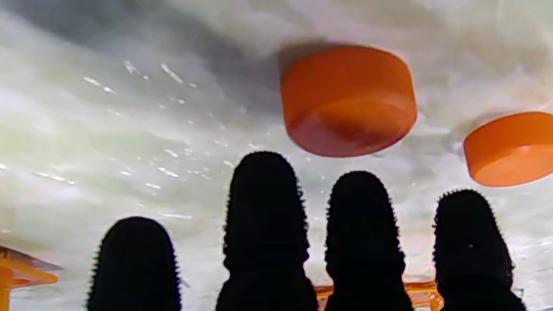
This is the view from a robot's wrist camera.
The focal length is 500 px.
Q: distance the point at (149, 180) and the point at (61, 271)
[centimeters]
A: 13.1
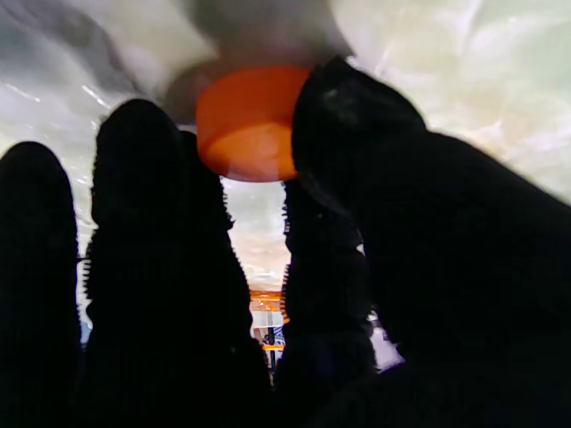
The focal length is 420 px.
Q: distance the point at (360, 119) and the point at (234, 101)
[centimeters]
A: 3.0
